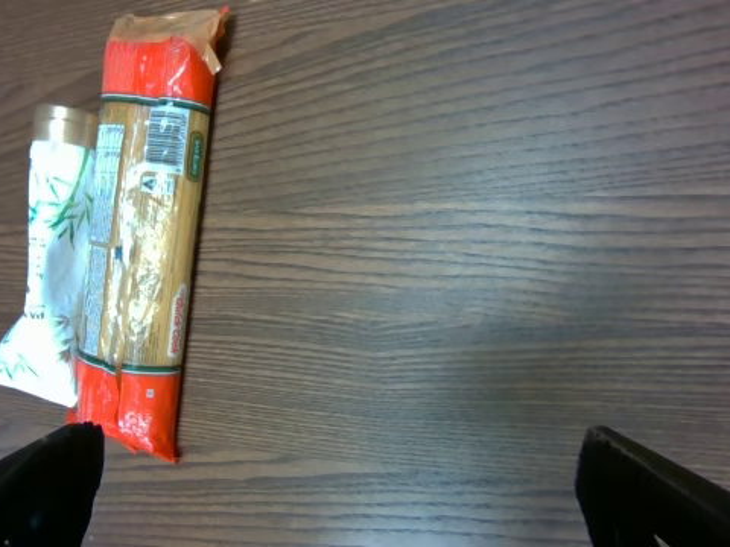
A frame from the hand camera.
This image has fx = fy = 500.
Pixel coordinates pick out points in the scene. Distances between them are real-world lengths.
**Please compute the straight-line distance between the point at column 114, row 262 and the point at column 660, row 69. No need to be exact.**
The straight-line distance between the point at column 114, row 262 and the point at column 660, row 69 is 35 centimeters.

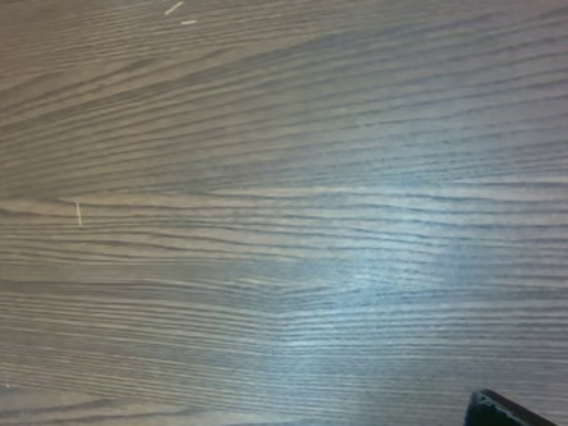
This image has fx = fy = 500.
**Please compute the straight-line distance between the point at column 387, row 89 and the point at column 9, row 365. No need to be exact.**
The straight-line distance between the point at column 387, row 89 and the point at column 9, row 365 is 38 centimeters.

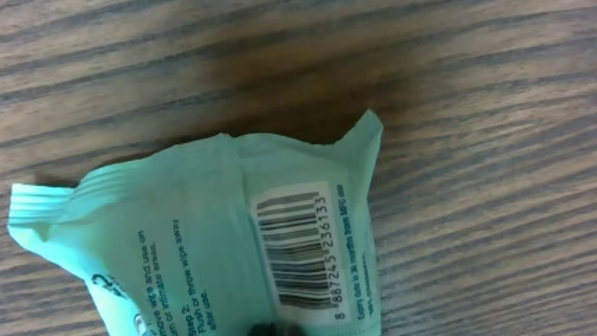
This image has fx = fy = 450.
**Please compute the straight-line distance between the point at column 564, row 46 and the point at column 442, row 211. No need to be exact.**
The straight-line distance between the point at column 564, row 46 and the point at column 442, row 211 is 5 centimeters.

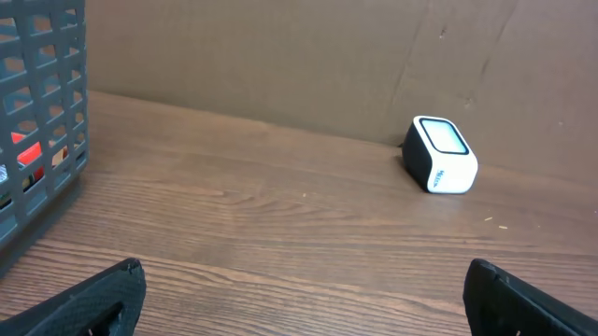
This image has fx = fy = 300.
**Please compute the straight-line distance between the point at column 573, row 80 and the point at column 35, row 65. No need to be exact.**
The straight-line distance between the point at column 573, row 80 and the point at column 35, row 65 is 79 centimeters.

